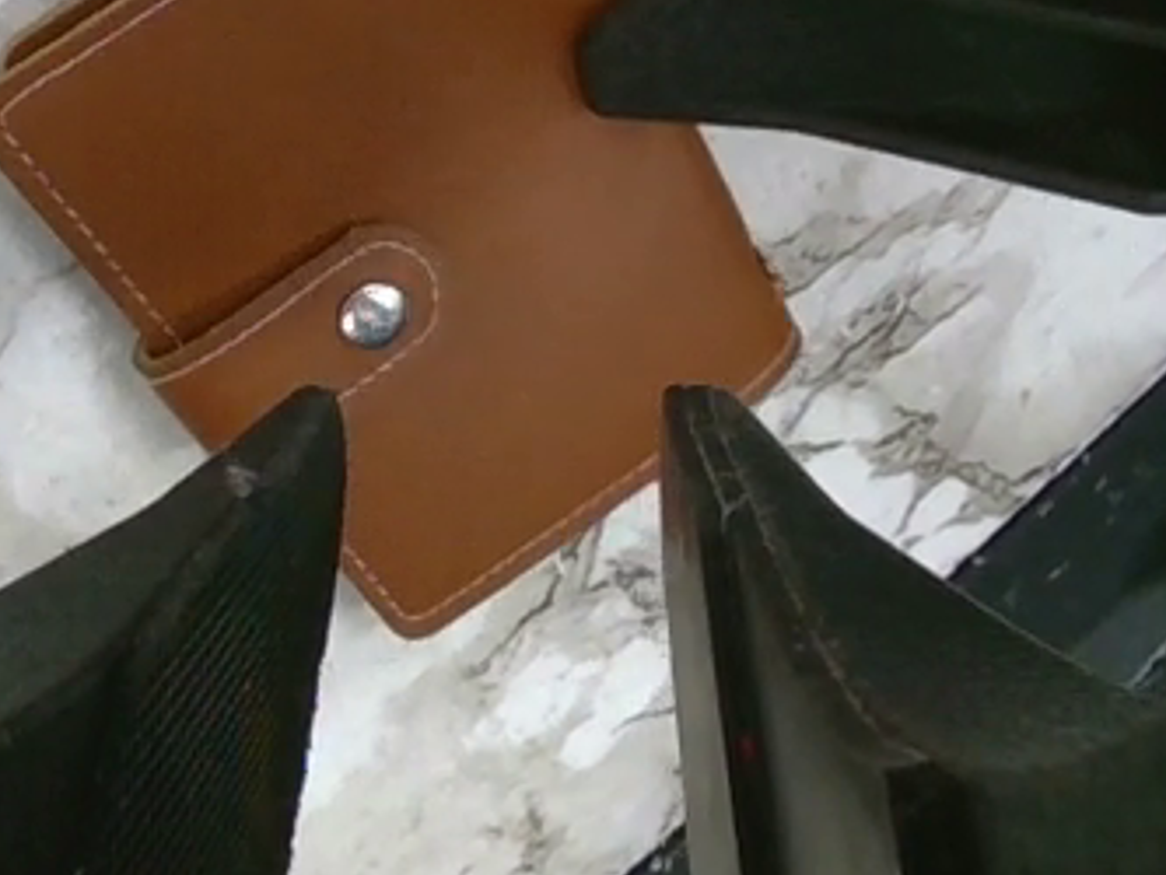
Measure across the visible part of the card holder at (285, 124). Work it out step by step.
True size ≈ 6.8 cm
Edges: (149, 384), (580, 97)
Apparent size = √((580 - 149)² + (384 - 97)²) = 518 px
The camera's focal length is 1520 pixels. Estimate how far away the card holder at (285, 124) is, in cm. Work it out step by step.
Distance from the camera = focal length · true size / apparent size = 1520 · 6.8 / 518 = 20.0 cm
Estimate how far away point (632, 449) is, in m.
0.229
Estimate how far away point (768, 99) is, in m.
0.198
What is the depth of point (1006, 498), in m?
0.322
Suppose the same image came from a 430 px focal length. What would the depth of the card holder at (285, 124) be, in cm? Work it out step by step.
Distance from the camera = focal length · true size / apparent size = 430 · 6.8 / 518 = 5.6 cm
